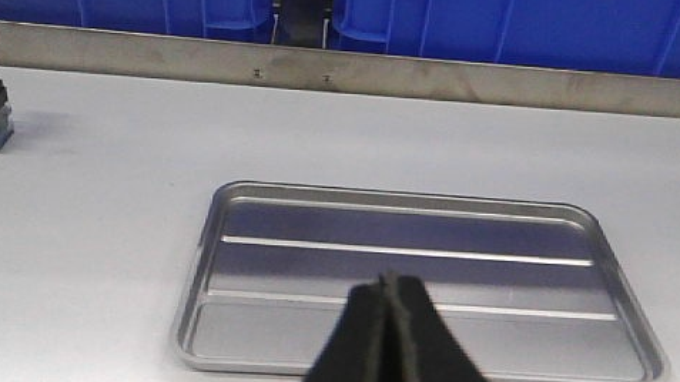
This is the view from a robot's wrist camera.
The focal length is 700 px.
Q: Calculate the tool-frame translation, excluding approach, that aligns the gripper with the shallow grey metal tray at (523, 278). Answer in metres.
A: 0.079 m right, then 0.141 m down
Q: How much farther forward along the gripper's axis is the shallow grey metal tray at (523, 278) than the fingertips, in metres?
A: ~0.248 m
